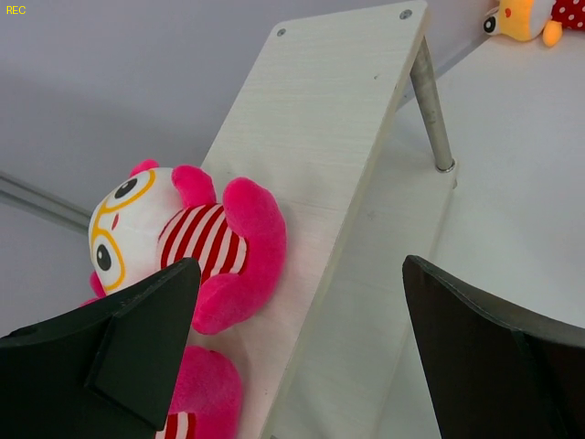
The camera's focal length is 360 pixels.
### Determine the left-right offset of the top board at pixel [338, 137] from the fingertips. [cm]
right 3.5

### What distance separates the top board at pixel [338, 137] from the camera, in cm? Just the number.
32.7

